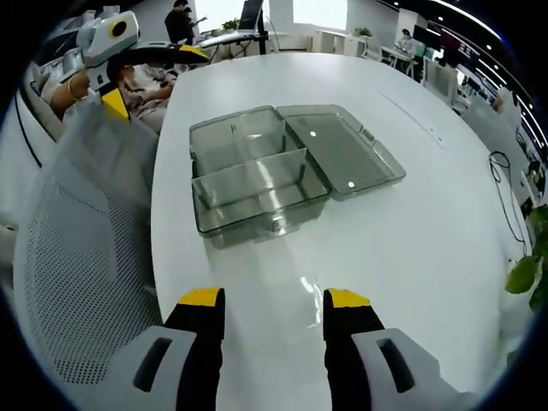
- Distance of the spot at pixel 378,157 from camera < 0.11 meters? True or false?
= False.
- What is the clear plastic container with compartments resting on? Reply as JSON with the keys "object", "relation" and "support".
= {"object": "clear plastic container", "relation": "on", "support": "white table"}
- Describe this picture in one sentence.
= A gripper with yellow-tipped fingers faces an open, see-through plastic container with compartments on a white table, with people and desks in an office-like room behind it.
- I'd like the distance from the camera to the spot at pixel 167,135. In m, please.
= 0.273
- Please tell me the depth of the point near 253,180 as seen from the camera. In m, please.
= 0.176
- the spot at pixel 403,271 further than 0.09 meters from cam
True or false?
= True.
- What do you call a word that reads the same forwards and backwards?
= A palindrome
